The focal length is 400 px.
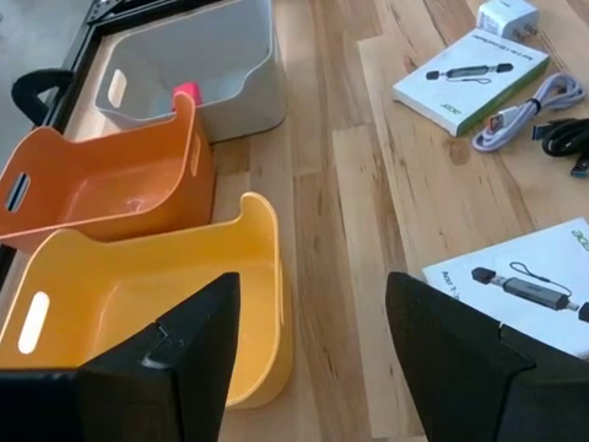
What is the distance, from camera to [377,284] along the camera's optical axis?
30.7cm

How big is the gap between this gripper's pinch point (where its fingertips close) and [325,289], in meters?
0.209

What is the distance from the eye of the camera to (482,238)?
30.3 cm

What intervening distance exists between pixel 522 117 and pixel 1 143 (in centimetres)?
314.8

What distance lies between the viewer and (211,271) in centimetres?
34.4

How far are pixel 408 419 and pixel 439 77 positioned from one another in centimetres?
31.1

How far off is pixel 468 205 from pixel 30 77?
61.0cm

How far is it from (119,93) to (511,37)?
43.2 cm

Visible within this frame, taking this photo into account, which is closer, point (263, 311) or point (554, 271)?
point (554, 271)

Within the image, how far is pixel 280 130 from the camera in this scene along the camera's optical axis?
0.430m

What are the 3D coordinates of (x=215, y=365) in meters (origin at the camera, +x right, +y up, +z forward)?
(-0.015, -0.028, 0.076)

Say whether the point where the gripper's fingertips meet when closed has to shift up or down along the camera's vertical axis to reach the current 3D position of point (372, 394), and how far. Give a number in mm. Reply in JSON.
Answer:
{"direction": "down", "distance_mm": 96}

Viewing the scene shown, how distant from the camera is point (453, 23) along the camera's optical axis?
452 millimetres

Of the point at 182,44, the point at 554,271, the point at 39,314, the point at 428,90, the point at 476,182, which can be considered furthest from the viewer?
the point at 182,44

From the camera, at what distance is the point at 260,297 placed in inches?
12.64

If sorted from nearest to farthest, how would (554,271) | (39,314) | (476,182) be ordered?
(554,271) < (39,314) < (476,182)

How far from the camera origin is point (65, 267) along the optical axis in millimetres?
320

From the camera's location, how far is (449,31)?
44.6cm

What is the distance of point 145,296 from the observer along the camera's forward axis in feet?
1.144

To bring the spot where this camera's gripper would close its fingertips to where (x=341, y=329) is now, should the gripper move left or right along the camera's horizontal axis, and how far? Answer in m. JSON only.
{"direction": "right", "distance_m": 0.027}

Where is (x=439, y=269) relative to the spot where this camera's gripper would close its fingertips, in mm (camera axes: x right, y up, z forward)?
(97, -15, 178)

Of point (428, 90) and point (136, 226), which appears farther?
point (428, 90)

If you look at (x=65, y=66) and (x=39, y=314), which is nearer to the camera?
(x=39, y=314)

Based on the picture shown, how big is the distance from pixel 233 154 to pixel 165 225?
140mm

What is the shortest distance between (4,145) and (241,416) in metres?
3.030

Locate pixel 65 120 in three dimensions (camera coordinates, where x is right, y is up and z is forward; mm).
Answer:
(-323, 141, 550)

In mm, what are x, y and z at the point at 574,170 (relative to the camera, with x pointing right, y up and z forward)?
(216, 39, 309)
